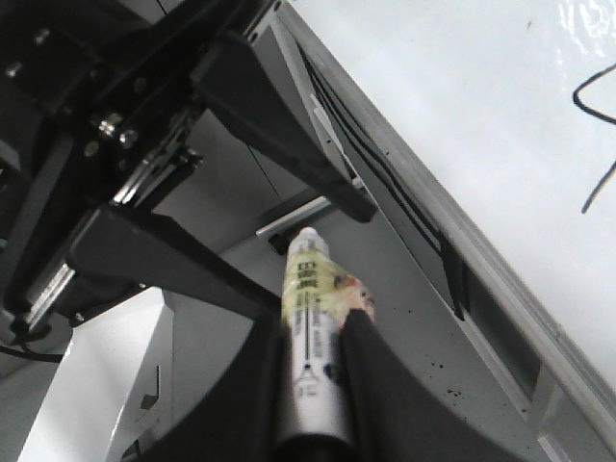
Give an estimate of the distance between pixel 229,239 and pixel 203,199. (Unit: inches) Reply in plain English.
Answer:
They're about 7.7 inches apart.
I need the depth offset of pixel 203,199 relative to pixel 169,303, please. (Unit: inches) Reply in plain English.
Answer:
Around 30.1 inches deeper.
distance camera pixel 517,43
(Unit: inches) Reply in plain English.
Answer:
Its depth is about 10.0 inches.
Find the depth of pixel 95,311. (Unit: inches) Reply in plain English.
Answer:
Somewhere near 19.0 inches.
How far from the camera would you say pixel 229,239 is in inches? Reply in plain English.
Answer:
About 55.0 inches from the camera.
